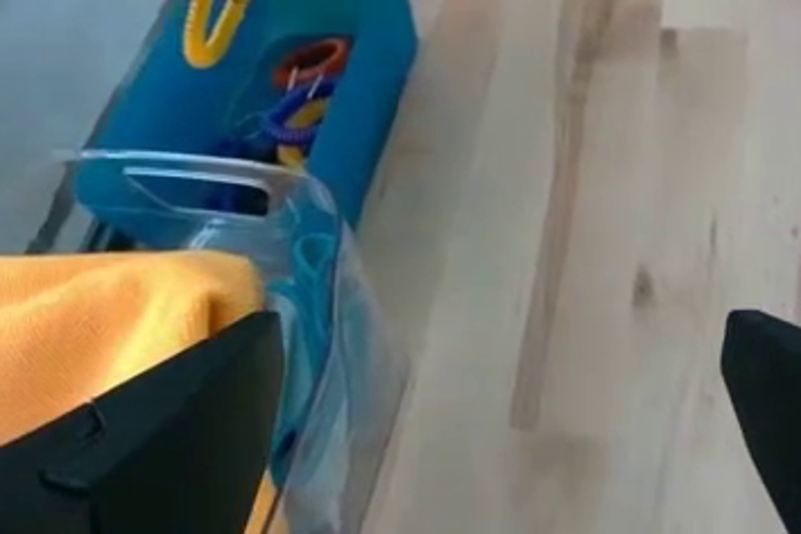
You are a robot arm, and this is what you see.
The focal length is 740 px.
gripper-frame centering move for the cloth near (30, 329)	155 millimetres to the left and 72 millimetres down
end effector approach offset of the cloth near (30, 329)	130 millimetres
